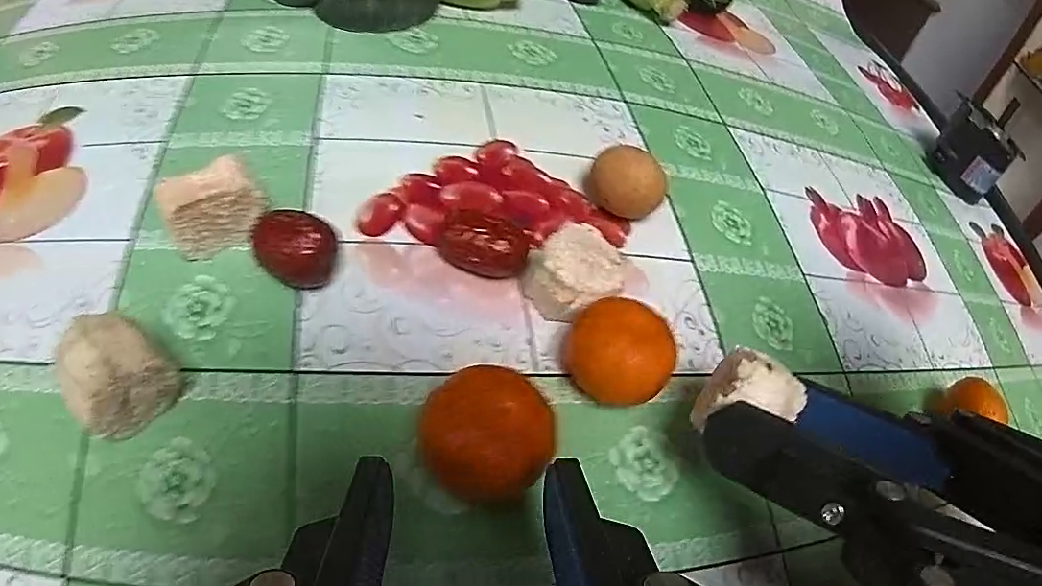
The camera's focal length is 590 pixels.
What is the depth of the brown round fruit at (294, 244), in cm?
16.7
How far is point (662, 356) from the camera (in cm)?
15.5
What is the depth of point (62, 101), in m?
0.200
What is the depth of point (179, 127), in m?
0.200
